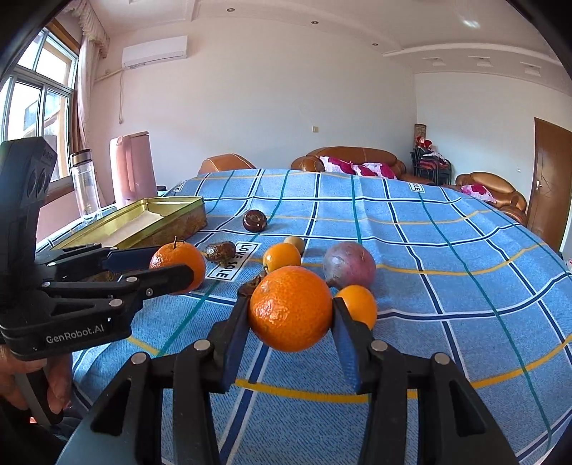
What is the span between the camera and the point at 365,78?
2.645 m

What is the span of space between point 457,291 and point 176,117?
2.760 m

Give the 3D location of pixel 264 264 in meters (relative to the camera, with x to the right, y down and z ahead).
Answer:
(-0.024, 0.019, 0.225)

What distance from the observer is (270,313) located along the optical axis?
98mm

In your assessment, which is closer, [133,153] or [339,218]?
[339,218]

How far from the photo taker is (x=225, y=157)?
1.514m

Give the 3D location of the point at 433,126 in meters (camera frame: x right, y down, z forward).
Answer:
(2.831, -2.341, 3.119)

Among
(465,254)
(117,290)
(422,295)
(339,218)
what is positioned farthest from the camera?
(339,218)

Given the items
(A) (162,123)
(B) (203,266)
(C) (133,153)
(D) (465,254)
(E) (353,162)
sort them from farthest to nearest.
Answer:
(E) (353,162)
(A) (162,123)
(C) (133,153)
(D) (465,254)
(B) (203,266)

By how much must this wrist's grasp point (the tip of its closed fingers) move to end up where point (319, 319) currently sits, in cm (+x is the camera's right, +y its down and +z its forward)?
(1.3, -0.2, -3.2)

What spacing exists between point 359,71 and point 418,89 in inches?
65.67

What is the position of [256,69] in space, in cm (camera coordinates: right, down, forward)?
(-40.3, -219.2, 205.8)

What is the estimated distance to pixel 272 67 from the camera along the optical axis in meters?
2.116

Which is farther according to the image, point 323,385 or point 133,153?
point 133,153

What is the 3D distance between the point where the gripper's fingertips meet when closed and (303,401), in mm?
62

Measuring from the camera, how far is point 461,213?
336 mm

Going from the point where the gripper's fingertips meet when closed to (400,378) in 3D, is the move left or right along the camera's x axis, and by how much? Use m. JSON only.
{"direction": "right", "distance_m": 0.034}

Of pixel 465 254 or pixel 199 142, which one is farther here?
pixel 199 142

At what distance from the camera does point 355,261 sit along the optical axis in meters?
0.183

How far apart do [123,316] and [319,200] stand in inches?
16.48

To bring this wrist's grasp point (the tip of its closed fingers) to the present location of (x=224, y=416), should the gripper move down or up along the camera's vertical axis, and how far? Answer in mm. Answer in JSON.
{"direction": "down", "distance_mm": 66}

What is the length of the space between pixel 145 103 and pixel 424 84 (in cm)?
481.9

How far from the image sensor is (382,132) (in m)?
3.174

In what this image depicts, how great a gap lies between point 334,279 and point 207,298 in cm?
12.3

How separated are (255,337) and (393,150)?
4200 millimetres

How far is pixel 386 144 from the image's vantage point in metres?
3.298

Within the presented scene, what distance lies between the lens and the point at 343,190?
450 mm
